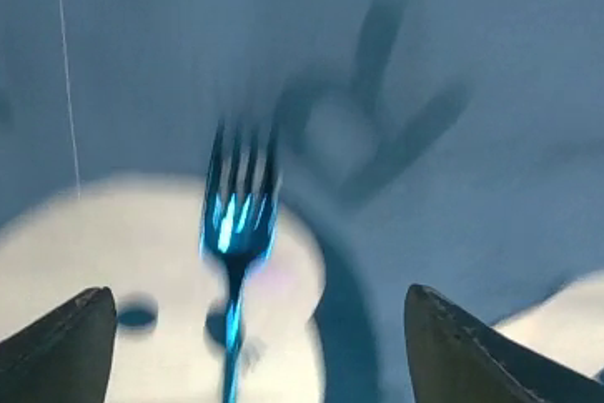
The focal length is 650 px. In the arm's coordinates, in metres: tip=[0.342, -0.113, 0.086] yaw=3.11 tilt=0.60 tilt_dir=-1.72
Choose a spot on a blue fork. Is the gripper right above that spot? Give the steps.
Blue fork: pixel (242, 187)
Going straight down, the gripper lands at: (242, 220)
Error right in the picture ≈ 0.001 m
Error up in the picture ≈ 0.012 m
Picture right, in the arm's axes = (cos(yaw), sin(yaw)) = (cos(3.11), sin(3.11)) = (-1.000, 0.032)
Picture up, in the arm's axes = (-sin(yaw), cos(yaw)) = (-0.032, -1.000)
Move = error right × picture right + error up × picture up = 0.001 × (-1.000, 0.032) + 0.012 × (-0.032, -1.000) = (-0.001, -0.012) m
Target = tip + move = (0.342, -0.113) + (-0.001, -0.012) = (0.341, -0.125) m
Length of the move = √((-0.001)² + (-0.012)²) = 0.012 m
Lined up (within 0.02 m)? 0.012 < 0.02, so yes
